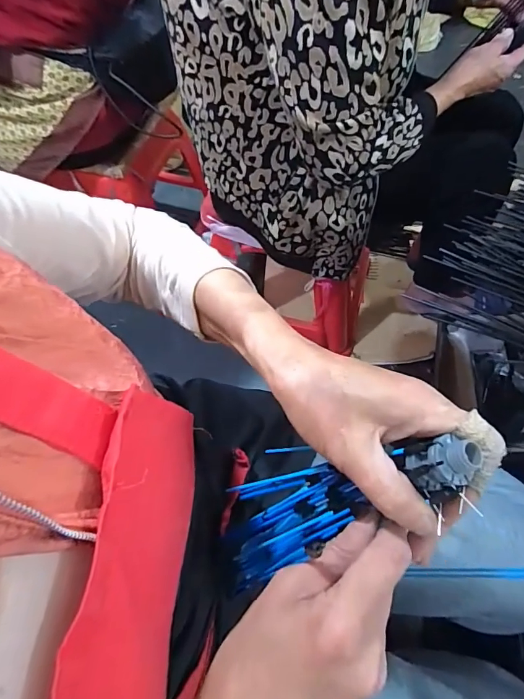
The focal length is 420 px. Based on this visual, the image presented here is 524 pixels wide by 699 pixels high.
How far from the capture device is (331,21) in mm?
391

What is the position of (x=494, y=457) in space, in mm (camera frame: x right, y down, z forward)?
(121, 55, 199)

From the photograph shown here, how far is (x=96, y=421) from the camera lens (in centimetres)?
21.7

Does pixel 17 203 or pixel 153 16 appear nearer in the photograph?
pixel 17 203

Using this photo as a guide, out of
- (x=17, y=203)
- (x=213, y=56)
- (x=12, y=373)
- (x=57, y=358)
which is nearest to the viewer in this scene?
(x=12, y=373)

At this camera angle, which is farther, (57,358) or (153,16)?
(153,16)

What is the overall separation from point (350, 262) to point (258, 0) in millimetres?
425

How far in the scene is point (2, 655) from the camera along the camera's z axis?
18.6cm

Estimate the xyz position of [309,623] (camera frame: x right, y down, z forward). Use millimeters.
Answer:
(26, 126, 203)

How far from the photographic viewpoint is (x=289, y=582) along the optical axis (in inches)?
9.09

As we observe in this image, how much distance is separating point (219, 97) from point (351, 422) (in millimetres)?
538

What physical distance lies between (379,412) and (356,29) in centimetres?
41.6

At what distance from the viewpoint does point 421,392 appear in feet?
0.692

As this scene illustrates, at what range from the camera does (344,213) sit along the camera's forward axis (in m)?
0.638

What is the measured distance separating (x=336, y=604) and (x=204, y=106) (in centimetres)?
63.2

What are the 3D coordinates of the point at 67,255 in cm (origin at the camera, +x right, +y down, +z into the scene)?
(-12.5, -6.6, 30.2)

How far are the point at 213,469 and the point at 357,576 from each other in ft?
0.814

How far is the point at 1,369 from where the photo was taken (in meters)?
0.192

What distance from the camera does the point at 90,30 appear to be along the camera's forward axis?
66.2cm

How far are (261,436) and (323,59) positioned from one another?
410mm

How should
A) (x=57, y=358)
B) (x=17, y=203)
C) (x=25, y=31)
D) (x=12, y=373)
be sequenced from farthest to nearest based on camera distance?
(x=25, y=31) → (x=17, y=203) → (x=57, y=358) → (x=12, y=373)

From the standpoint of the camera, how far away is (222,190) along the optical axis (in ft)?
2.331
